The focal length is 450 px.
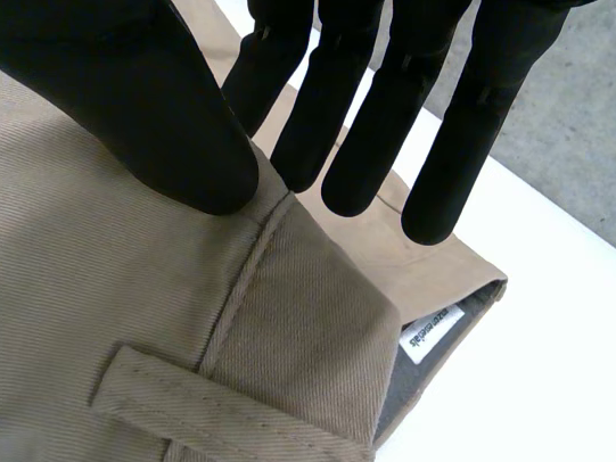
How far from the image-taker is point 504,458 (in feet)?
0.715

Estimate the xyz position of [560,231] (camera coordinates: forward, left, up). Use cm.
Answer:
(53.2, -29.4, -0.1)

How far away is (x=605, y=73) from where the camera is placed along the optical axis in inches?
21.27

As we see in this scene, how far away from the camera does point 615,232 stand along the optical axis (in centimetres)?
59.2

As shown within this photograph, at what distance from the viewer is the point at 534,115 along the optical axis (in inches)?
23.27

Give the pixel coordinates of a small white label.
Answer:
(430, 333)

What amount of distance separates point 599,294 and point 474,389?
274mm

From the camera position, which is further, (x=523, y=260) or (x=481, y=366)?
(x=523, y=260)

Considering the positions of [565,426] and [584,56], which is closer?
[565,426]

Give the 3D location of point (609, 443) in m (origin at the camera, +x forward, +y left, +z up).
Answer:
(0.268, -0.176, -0.124)

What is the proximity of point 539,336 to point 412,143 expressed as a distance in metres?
0.267

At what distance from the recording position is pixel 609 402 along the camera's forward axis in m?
0.300

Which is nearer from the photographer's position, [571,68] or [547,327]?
[547,327]

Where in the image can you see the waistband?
(306, 289)

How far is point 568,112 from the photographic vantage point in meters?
0.571

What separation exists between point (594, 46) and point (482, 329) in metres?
0.438

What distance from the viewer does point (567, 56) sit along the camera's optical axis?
0.552 m

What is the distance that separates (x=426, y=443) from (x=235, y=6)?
1.856 ft

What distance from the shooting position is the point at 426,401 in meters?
0.220
